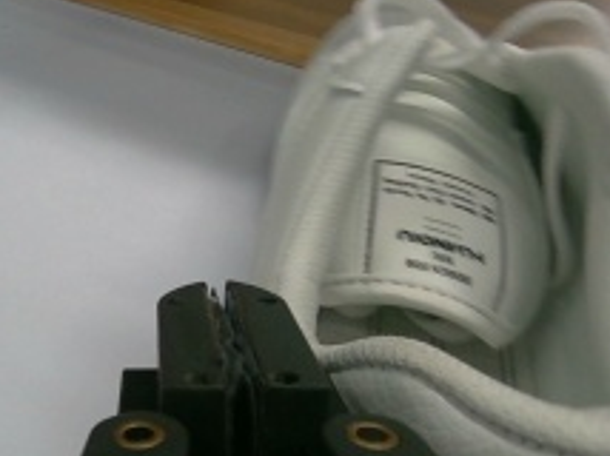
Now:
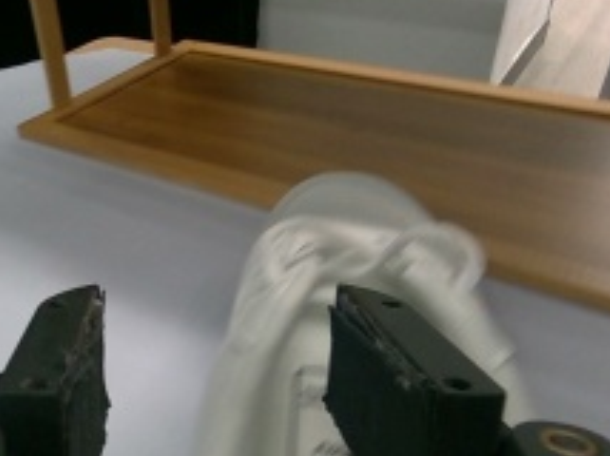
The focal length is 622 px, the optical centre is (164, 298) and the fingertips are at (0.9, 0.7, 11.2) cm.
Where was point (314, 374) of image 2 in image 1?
[396, 164]
